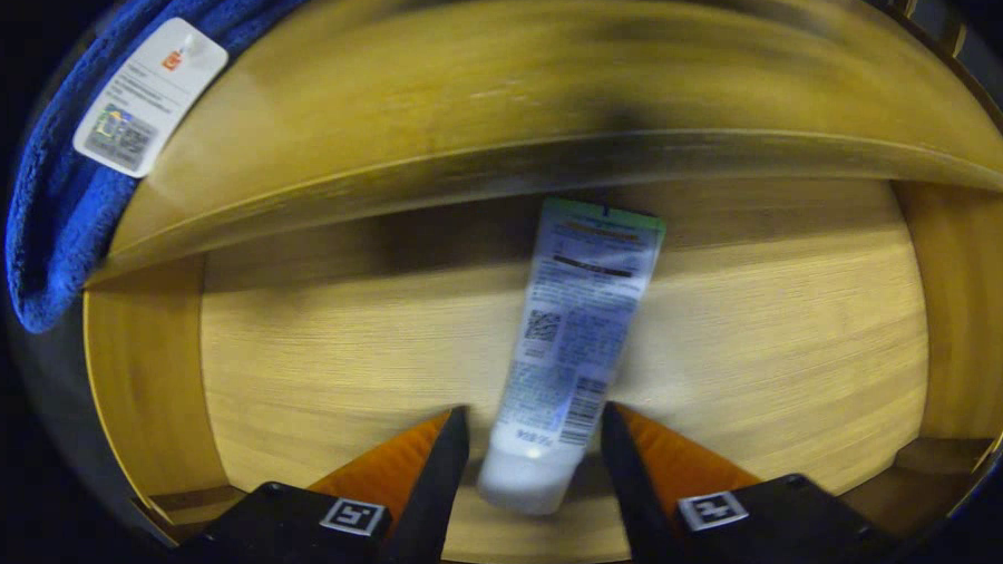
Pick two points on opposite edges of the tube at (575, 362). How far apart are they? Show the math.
Real span ≈ 4.1 cm
Opposite edges: (514, 347), (615, 372)
Span in the image = √((615 − 514)² + (372 − 347)²) = 104 px
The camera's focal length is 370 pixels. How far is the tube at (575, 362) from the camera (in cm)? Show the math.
Depth = focal length × real span ÷ span in the image = 370 × 4.1 ÷ 104 = 14.6 cm
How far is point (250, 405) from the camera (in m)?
0.155
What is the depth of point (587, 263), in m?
0.137
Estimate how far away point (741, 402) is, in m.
0.143
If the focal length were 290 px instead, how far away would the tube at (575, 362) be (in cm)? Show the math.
Depth = focal length × real span ÷ span in the image = 290 × 4.1 ÷ 104 = 11.4 cm
